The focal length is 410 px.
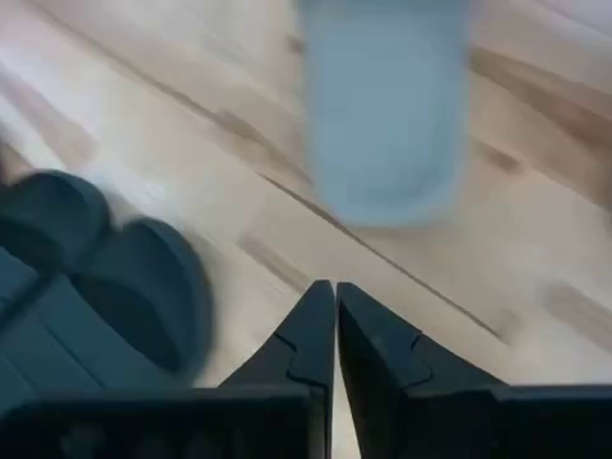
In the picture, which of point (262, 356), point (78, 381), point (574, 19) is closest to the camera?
point (262, 356)

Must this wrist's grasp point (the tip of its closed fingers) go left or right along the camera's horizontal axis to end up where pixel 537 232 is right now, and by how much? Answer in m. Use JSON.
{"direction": "right", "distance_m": 0.112}

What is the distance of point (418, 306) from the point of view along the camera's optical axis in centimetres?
22.4

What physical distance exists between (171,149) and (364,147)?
12.6 cm

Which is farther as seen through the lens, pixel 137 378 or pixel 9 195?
pixel 9 195

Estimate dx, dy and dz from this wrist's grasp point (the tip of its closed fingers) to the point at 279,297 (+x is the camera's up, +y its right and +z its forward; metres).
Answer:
(-0.021, -0.025, 0.132)

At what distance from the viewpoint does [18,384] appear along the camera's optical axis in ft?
0.647

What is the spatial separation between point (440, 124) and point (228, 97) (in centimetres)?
13.4

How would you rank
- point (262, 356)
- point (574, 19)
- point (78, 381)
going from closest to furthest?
point (262, 356) < point (78, 381) < point (574, 19)

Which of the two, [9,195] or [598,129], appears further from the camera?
[9,195]

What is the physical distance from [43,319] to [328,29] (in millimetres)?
234

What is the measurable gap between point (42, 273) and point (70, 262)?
0.060 ft

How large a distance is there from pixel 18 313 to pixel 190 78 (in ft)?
0.575

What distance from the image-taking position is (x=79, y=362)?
19.9 cm

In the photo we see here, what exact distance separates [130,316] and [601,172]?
10.40 inches

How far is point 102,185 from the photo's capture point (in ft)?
0.916

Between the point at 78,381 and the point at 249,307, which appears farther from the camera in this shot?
the point at 249,307

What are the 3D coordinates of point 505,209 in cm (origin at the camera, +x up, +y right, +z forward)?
(1.1, 10.8, 22.3)

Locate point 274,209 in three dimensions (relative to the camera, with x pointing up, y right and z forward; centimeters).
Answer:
(1.2, -1.9, 25.1)

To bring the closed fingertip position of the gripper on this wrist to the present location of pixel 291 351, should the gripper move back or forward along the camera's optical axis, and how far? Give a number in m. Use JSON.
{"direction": "back", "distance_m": 0.040}

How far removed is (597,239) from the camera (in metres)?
0.211

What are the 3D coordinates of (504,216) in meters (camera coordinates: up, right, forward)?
(0.007, 0.107, 0.223)

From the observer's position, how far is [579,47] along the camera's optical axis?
22.9 cm

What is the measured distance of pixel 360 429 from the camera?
0.083m

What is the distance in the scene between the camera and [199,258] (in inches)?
9.47

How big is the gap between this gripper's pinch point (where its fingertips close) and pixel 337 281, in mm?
127

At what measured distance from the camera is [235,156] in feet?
0.862
